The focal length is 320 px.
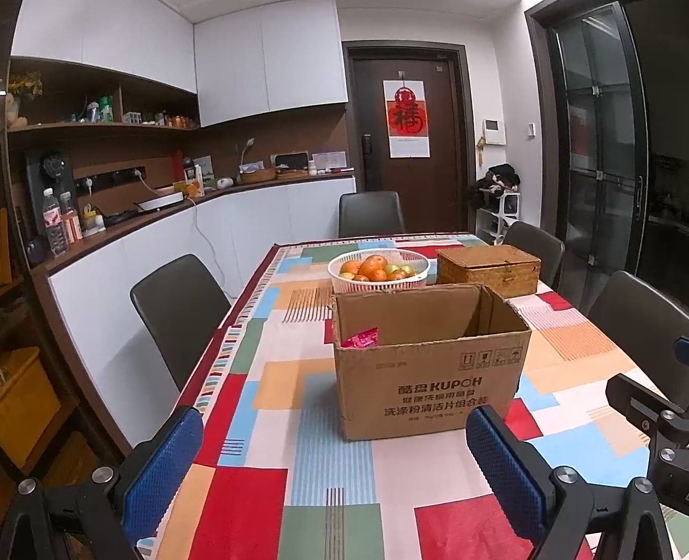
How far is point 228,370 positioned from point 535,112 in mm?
2272

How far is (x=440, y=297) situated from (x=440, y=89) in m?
2.472

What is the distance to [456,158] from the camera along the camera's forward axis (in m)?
2.419

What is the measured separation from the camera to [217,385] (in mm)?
496

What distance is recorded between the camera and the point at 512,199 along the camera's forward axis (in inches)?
82.21

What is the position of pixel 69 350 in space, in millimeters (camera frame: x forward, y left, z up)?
(689, 839, -184)

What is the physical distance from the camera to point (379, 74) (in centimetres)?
217.7

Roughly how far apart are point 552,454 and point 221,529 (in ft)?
1.364

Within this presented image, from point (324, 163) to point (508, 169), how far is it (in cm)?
138.6

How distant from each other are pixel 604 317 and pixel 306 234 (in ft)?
6.028

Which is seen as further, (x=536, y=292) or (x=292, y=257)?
(x=292, y=257)

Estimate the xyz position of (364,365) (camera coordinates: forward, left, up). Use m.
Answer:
(0.324, -0.021, -0.089)

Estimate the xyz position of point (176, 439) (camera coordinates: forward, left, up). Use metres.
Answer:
(0.082, 0.054, -0.050)

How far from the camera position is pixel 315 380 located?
501 millimetres

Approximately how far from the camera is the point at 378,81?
2199 mm

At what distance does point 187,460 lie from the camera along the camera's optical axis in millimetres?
86

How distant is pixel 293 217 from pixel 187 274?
1219 mm

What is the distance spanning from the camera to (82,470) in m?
0.691

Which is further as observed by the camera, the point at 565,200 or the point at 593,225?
the point at 565,200

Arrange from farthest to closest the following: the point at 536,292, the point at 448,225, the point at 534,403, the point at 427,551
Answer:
the point at 448,225 → the point at 536,292 → the point at 534,403 → the point at 427,551

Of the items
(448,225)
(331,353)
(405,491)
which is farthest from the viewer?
(448,225)

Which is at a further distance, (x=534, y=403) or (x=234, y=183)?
(x=234, y=183)

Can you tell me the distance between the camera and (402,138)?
7.769ft
